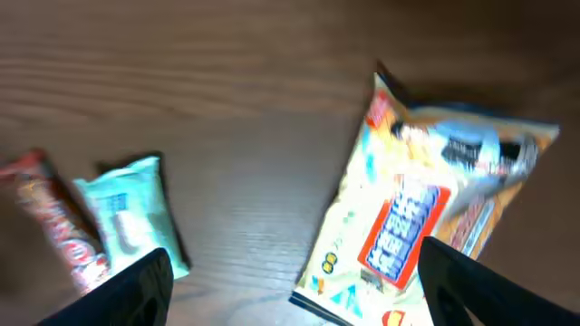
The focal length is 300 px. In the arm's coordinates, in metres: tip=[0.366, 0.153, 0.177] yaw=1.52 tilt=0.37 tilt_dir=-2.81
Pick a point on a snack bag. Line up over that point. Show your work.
Snack bag: pixel (409, 208)
Where the gripper would land: (316, 181)
Gap right in the picture ≈ 0.074 m
Gap up in the picture ≈ -0.013 m
Picture right, in the arm's axes = (cos(yaw), sin(yaw)) = (cos(1.52), sin(1.52)) = (0.051, 0.999)
Picture up, in the arm's axes = (-sin(yaw), cos(yaw)) = (-0.999, 0.051)
Move = gap right * picture right + gap up * picture up = 0.074 * (0.051, 0.999) + (-0.013) * (-0.999, 0.051) = (0.017, 0.073) m
Target = tip + move = (0.366, 0.153) + (0.017, 0.073) = (0.383, 0.226) m
Length of the move = sqrt(0.017^2 + 0.073^2) = 0.075 m
Lined up before the move (within 0.02 m)? 0.075 >= 0.02, so no
